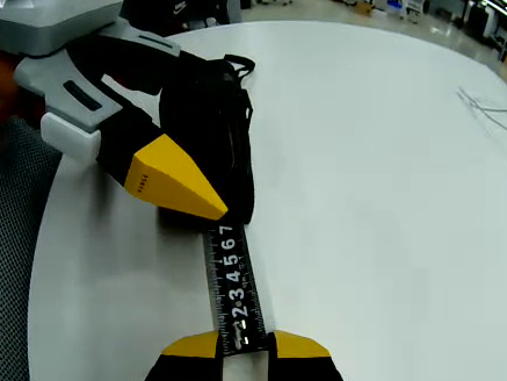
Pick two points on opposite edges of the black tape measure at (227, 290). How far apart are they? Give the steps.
Real size ~ 2.2 cm
Endpoints: (211, 294), (255, 284)
Size in the image = sqrt((255 - 211)**2 + (294 - 284)**2) = 45 px
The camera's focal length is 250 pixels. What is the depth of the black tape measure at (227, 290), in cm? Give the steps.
Depth = focal length * real size / size in the image = 250 * 2.2 / 45 = 12.2 cm
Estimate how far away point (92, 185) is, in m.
0.20
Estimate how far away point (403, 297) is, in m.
0.12
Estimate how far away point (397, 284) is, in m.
0.13
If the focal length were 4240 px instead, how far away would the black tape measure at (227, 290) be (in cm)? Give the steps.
Depth = focal length * real size / size in the image = 4240 * 2.2 / 45 = 207.3 cm
